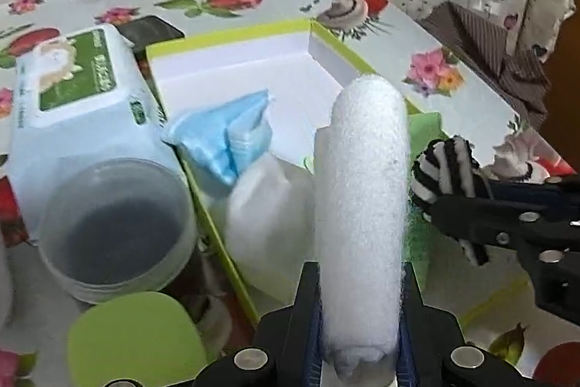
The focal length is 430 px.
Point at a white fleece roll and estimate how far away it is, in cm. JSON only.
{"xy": [361, 154], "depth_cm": 9.7}
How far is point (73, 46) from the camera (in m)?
0.227
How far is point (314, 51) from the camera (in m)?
0.379
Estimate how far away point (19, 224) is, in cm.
20.3
